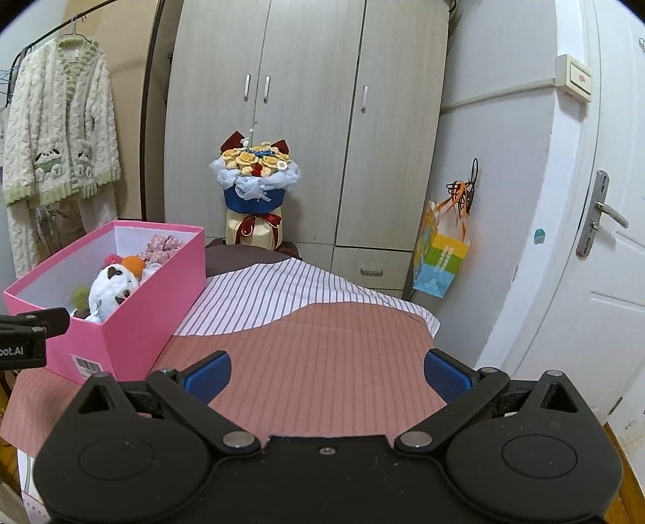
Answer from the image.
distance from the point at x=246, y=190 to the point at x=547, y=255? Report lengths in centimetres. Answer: 79.8
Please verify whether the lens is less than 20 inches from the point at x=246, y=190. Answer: No.
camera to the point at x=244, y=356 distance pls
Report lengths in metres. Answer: 0.375
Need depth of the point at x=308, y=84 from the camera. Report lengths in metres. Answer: 0.905
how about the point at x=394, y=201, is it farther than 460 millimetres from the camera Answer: Yes.
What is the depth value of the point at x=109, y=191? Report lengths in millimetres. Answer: 1037
